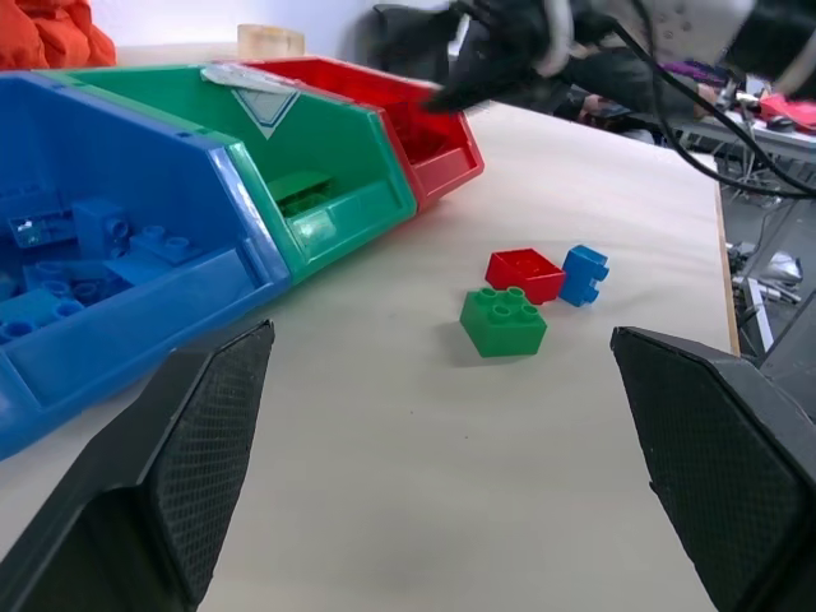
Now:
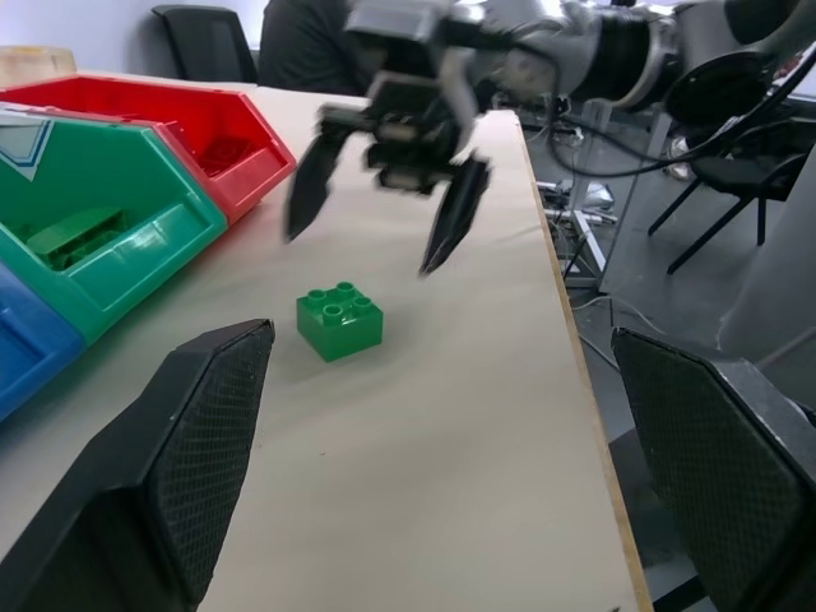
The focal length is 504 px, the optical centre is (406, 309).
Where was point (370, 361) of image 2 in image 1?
[522, 368]
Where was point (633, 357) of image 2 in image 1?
on the gripper
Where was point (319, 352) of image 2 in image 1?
[476, 346]
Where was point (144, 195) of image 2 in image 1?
[353, 169]
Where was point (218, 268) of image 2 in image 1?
[398, 247]
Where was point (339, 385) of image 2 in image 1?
[490, 382]
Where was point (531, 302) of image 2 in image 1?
hidden
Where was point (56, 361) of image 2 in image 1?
[270, 291]
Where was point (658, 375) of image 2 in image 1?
on the gripper
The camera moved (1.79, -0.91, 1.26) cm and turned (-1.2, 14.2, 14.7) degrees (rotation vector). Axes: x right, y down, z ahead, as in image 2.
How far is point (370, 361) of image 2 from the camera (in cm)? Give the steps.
In image 1: (522, 368)
Lens distortion: small
With the camera's turn undone = (522, 368) rotated by (1.2, -14.2, -14.7) degrees = (406, 341)
Shift in x = 406 - 370 = 36 px
Pixels from centre = 406 - 406 = 0 px
Depth = (focal length × move right - pixels from centre × move ahead) / shift = (504 × 1.79 - 0 × 1.26) / 36 = (902.16 - 0) / 36 = 902.16 / 36 = 25.1 cm
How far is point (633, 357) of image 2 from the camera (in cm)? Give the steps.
In image 1: it moves with the camera, so can't triangulate
Depth by eye ≈ 9.5 cm
